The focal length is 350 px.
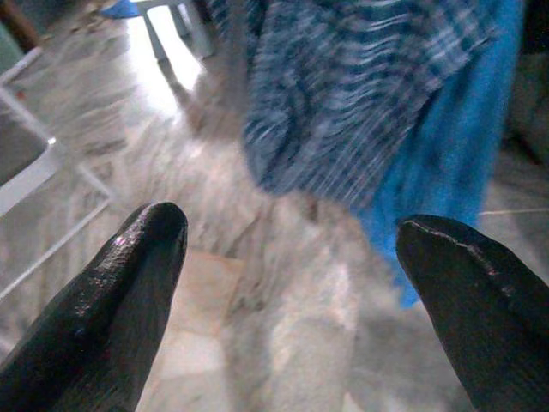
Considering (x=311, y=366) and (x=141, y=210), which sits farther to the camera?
(x=311, y=366)

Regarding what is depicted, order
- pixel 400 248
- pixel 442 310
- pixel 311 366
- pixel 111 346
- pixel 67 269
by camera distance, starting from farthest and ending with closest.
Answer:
pixel 67 269, pixel 311 366, pixel 400 248, pixel 442 310, pixel 111 346

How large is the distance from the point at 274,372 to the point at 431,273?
69.7 centimetres

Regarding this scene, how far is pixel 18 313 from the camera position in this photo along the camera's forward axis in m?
0.89

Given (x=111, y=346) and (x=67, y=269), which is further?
(x=67, y=269)

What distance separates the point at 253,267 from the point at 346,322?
253 mm

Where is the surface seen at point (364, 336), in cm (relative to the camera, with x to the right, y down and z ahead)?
(18.0, 26.9, 70.6)

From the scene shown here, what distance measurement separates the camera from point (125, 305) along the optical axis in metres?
0.06

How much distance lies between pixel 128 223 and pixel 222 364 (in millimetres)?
735

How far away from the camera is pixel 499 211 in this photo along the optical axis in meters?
0.83

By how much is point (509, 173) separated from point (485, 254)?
98.3 cm

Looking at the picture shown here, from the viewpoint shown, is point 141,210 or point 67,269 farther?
point 67,269

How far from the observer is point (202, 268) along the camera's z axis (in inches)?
34.26

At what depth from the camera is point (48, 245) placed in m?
1.02

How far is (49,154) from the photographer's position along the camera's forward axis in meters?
0.66

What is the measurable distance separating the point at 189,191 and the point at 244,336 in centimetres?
46.8

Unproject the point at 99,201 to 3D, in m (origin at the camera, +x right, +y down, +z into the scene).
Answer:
(-0.551, -0.010, 1.085)

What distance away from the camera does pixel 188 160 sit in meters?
1.12

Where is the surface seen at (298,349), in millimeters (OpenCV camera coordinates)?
(47, 301, 717)

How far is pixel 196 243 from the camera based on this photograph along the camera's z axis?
91.6 centimetres

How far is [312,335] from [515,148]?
0.72m

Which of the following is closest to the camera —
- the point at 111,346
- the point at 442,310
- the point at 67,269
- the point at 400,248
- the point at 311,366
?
the point at 111,346

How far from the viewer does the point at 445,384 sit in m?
0.63
